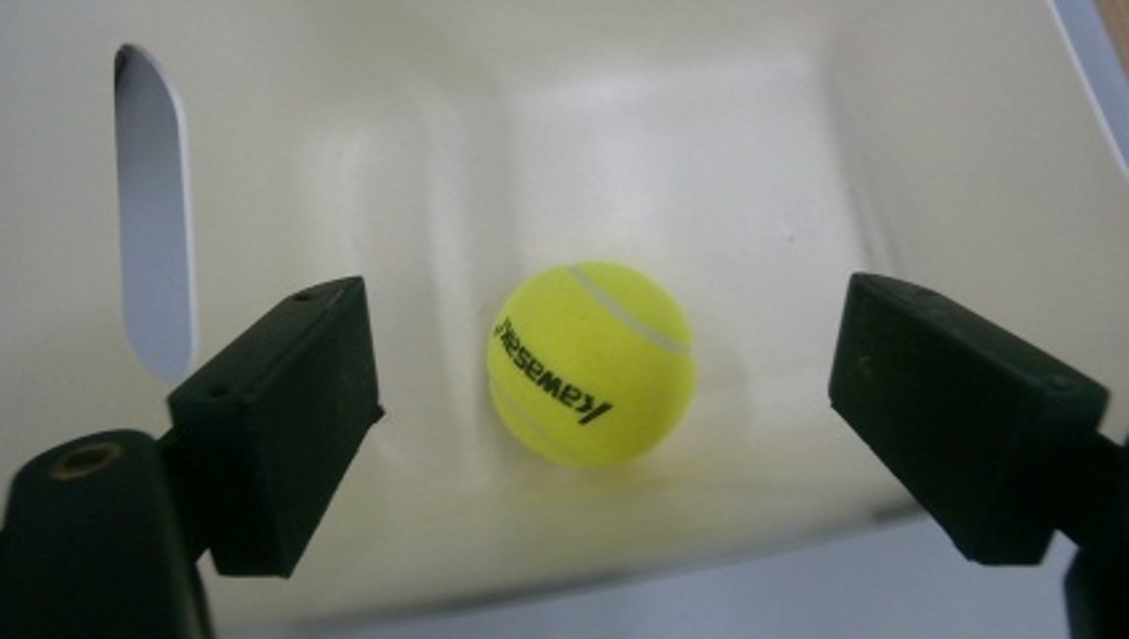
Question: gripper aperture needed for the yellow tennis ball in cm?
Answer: 6.8 cm, roughly.

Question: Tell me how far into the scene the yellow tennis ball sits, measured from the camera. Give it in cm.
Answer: About 18.1 cm from the camera.

